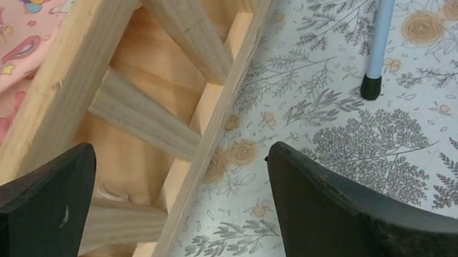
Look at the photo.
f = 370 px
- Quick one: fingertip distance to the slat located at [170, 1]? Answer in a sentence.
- The gap from the gripper tips to the slat located at [170, 1] is around 10.5 cm.
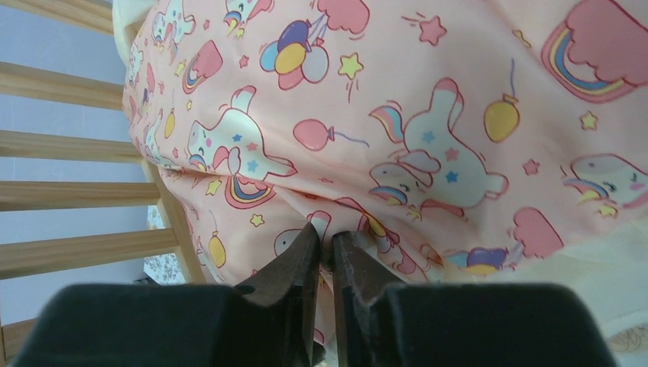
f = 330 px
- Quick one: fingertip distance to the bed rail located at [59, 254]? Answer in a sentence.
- The gap from the gripper tips to the bed rail located at [59, 254] is around 28.4 cm.
